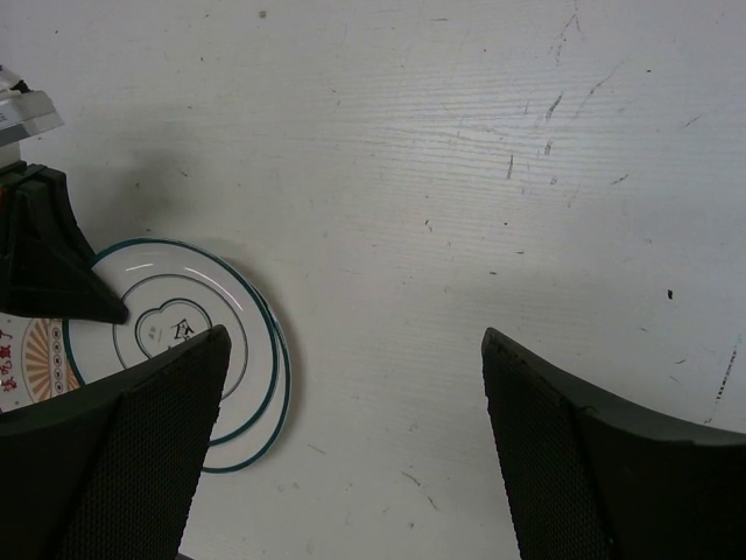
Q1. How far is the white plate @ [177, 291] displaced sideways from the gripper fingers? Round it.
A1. 6 in to the left.

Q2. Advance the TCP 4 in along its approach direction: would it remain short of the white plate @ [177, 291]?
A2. Yes.

